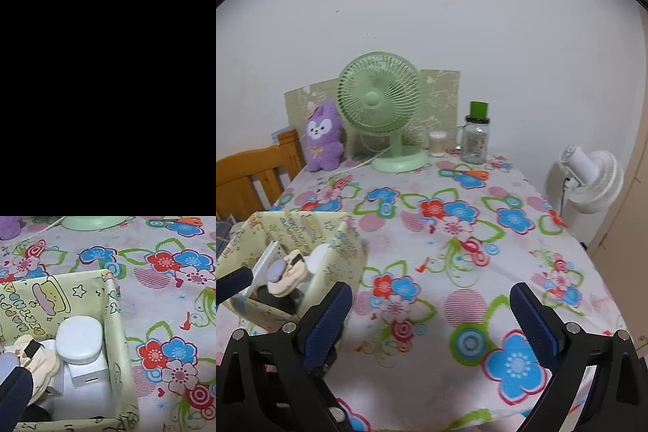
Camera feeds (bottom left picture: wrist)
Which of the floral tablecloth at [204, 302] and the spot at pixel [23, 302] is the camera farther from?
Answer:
the floral tablecloth at [204, 302]
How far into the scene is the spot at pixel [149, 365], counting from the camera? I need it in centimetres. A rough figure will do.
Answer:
26 cm
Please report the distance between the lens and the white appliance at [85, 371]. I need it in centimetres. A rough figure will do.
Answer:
22 cm
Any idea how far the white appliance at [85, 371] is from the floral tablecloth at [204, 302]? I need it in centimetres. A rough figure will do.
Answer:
20 cm
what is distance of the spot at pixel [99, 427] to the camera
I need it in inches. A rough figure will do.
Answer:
5 in
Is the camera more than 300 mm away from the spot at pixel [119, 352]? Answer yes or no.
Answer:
no
